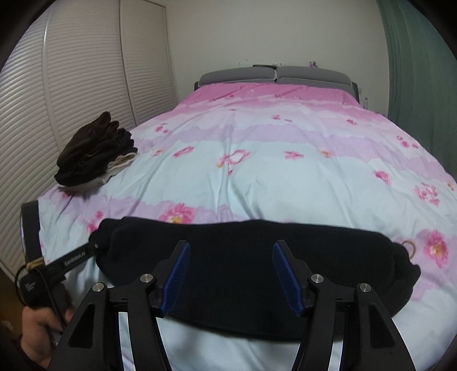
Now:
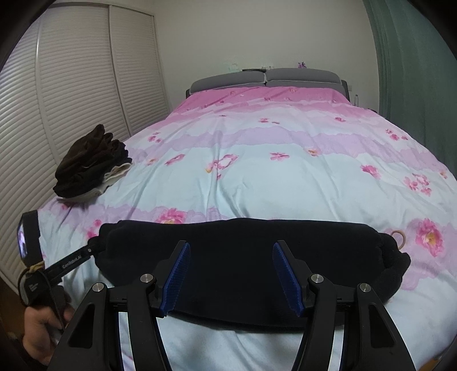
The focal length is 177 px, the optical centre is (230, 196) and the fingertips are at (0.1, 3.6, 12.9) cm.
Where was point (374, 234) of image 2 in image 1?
[387, 243]
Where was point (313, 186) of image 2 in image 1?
[327, 189]
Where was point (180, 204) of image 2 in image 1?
[189, 199]
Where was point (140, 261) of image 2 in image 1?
[142, 261]
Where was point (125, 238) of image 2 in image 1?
[128, 237]
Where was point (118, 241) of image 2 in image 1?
[121, 240]
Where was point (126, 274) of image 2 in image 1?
[128, 275]
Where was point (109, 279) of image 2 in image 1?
[110, 279]
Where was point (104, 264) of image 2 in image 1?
[106, 264]
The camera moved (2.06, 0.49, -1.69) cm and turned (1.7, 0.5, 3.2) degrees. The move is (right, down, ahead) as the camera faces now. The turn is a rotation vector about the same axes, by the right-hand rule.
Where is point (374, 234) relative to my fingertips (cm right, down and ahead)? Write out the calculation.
Match in image 1: (387, 243)
Lens distortion: too large to triangulate
Estimated depth ~ 19.0 cm
Right of the camera ~ 21.1 cm
Down from the camera ~ 5.6 cm
Offset = (right, down, depth) - fingertips = (21.1, 5.6, 19.0) - (0.1, 3.6, 12.9) = (21.0, 2.0, 6.1) cm
Would closing now pinch that exact spot? no
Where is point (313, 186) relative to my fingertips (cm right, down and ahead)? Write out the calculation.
Match in image 1: (327, 189)
Lens distortion: too large to triangulate
Estimated depth ~ 33.0 cm
Right of the camera ~ 16.7 cm
Down from the camera ~ -2.0 cm
Offset = (right, down, depth) - fingertips = (16.7, -2.0, 33.0) - (0.1, 3.6, 12.9) = (16.6, -5.6, 20.1) cm
Would closing now pinch that exact spot? no
